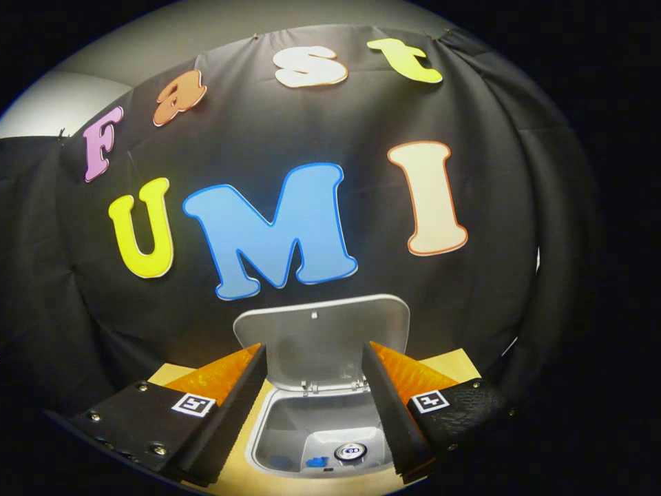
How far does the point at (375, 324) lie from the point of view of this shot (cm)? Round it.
21 centimeters

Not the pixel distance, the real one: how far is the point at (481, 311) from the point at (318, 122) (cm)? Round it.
74 centimeters

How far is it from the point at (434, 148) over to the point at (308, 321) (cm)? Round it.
52 centimeters

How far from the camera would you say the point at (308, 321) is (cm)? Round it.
20 centimeters

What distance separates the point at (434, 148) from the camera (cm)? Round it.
45 centimeters

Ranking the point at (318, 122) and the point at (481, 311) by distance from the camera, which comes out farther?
the point at (481, 311)

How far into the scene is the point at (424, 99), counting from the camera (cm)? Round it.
43 centimeters

